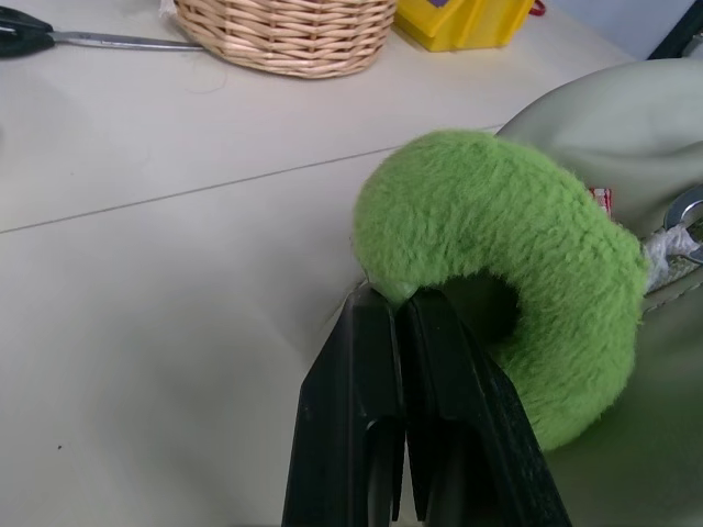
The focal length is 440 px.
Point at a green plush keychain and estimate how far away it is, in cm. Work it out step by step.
Location: (505, 253)
Edge pixels: (394, 154), (627, 379)
Size in the image = √((627 - 394)² + (379 - 154)²) = 324 px
Real size ≈ 6.0 cm
Distance = focal length × real size / size in the image = 440 × 6.0 / 324 = 8.1 cm
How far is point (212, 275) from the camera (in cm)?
21.3
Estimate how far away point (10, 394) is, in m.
0.16
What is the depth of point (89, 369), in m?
0.17
